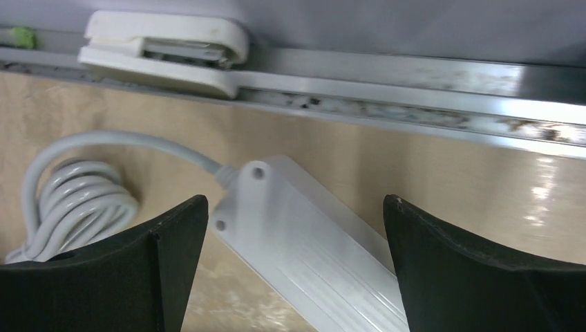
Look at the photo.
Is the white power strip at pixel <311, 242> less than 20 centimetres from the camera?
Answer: yes
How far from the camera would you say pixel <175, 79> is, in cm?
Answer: Roughly 17.4 centimetres from the viewpoint.
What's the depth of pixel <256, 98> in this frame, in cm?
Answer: I'd say 18.3 centimetres.
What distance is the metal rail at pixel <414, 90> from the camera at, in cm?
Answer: It's roughly 15.7 centimetres from the lens.
